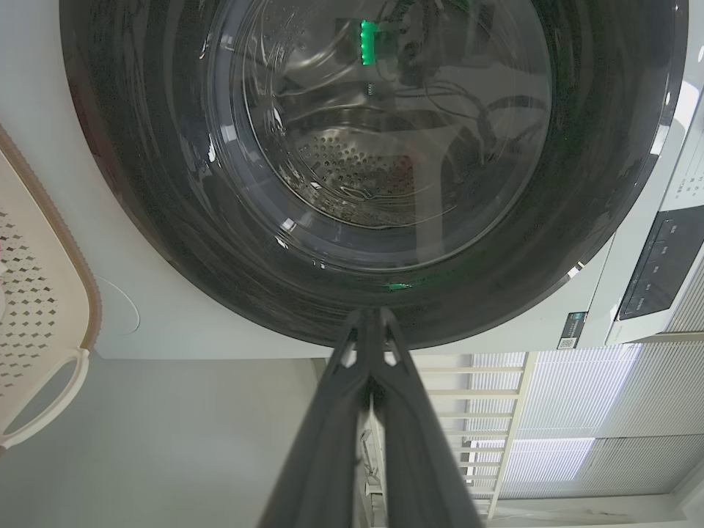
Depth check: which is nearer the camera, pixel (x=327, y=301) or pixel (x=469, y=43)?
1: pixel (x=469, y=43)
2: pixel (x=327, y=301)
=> 1
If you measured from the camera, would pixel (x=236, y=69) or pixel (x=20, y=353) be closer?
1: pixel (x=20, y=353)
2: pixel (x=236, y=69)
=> 2
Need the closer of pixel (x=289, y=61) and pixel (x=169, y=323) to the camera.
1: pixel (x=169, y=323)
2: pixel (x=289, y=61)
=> 2
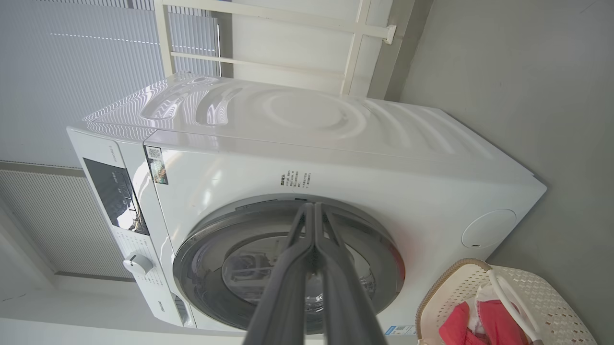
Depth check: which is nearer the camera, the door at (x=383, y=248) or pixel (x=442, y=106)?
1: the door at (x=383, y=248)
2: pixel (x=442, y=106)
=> 1
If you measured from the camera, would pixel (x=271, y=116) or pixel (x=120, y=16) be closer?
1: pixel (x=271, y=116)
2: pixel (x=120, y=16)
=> 1
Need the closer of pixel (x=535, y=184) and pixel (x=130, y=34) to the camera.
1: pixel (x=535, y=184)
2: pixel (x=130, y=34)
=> 1
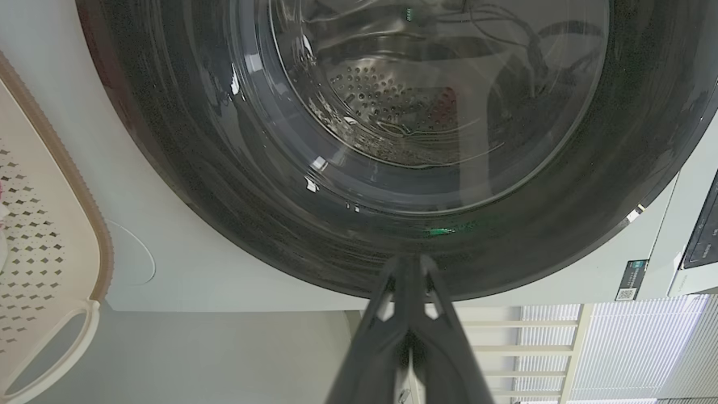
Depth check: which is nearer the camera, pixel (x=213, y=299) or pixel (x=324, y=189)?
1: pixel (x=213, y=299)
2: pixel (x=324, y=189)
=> 2
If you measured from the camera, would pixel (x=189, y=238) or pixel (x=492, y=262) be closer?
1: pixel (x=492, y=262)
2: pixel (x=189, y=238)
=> 1
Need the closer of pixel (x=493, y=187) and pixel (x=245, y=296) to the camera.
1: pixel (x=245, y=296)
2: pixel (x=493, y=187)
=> 2
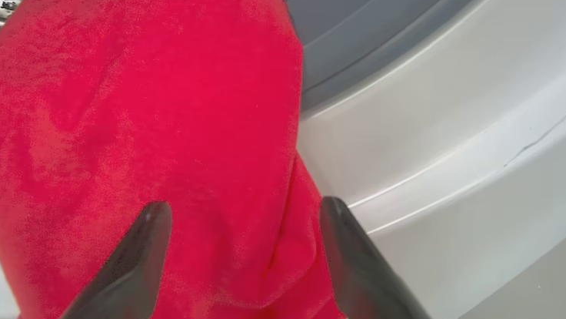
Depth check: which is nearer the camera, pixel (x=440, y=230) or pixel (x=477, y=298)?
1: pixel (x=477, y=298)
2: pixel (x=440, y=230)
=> 2
